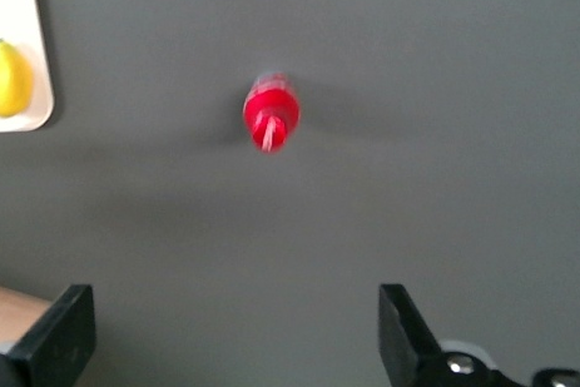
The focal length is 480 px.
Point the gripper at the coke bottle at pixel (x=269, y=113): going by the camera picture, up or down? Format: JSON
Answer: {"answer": "up"}
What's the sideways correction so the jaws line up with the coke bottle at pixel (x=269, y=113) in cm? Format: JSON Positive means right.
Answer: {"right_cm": 1.6}
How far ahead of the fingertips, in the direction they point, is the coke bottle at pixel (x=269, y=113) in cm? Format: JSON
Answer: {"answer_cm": 26.8}
